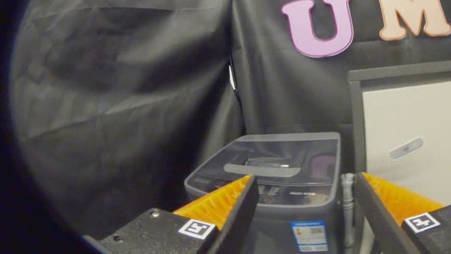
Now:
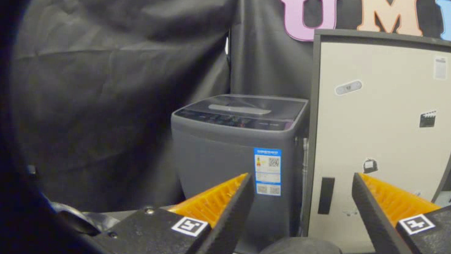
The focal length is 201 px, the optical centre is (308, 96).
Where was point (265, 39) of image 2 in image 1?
[273, 62]
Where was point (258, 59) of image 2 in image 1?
[271, 84]
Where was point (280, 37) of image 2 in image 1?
[290, 56]
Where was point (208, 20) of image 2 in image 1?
[201, 52]
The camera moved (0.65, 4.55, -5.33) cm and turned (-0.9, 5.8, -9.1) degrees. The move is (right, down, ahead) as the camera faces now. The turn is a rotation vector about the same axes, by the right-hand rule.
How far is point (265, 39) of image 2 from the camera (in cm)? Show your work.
In image 1: (273, 62)
Lens distortion: too large to triangulate
Depth by eye: about 40.1 cm
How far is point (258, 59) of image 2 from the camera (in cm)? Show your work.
In image 1: (271, 84)
Lens distortion: too large to triangulate
Depth by eye: about 40.5 cm
